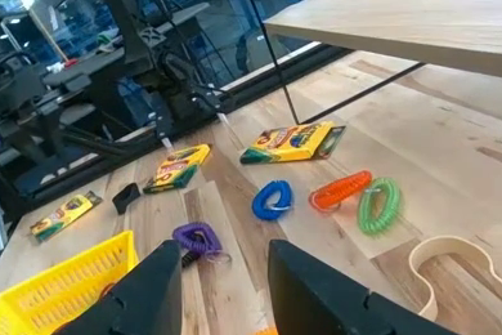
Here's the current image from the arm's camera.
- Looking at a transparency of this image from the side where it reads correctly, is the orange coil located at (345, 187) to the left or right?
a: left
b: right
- b
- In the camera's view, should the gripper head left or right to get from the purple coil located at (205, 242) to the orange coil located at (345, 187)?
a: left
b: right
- b
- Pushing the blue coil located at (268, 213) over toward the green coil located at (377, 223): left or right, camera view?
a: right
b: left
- a
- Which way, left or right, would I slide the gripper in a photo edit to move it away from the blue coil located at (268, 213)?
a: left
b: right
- a
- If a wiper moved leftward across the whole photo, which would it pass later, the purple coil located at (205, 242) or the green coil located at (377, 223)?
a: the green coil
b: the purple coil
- b
